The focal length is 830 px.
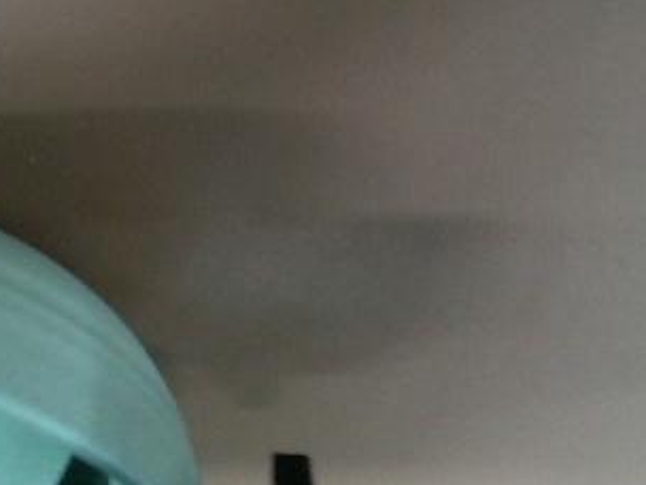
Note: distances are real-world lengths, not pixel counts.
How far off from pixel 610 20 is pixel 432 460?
123 millimetres

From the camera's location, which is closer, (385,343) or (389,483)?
(385,343)

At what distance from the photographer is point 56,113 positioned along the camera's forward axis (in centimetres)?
13.6

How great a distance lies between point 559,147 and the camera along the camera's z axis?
5.87 inches

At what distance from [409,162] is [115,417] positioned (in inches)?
2.67

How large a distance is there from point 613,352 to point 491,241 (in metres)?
0.047

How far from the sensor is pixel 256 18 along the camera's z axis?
128mm

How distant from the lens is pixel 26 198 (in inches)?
5.84

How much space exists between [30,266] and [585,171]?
0.323 ft

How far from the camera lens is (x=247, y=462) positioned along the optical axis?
210 millimetres

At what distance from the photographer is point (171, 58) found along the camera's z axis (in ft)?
0.430

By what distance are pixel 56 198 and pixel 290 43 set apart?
0.053 meters

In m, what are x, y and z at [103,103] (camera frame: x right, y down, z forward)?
(-0.037, -0.024, 0.136)

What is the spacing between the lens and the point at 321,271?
0.545 feet

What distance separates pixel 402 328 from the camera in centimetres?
17.9

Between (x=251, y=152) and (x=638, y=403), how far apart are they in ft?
0.382

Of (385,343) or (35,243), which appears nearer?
(35,243)

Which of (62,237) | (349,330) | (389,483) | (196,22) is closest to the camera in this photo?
(196,22)

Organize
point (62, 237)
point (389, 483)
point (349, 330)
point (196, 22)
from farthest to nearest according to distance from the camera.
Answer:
point (389, 483) > point (349, 330) > point (62, 237) > point (196, 22)

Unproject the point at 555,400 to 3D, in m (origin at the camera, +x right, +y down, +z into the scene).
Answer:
(0.054, 0.037, 0.200)

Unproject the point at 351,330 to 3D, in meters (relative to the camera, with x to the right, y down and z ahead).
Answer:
(0.006, 0.019, 0.179)

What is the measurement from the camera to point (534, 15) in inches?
5.16

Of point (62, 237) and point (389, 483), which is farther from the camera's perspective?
point (389, 483)
